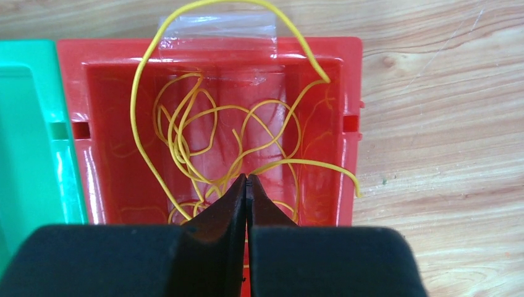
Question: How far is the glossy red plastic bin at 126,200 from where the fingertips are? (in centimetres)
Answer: The gap between the jaw tips and the glossy red plastic bin at 126,200 is about 6cm.

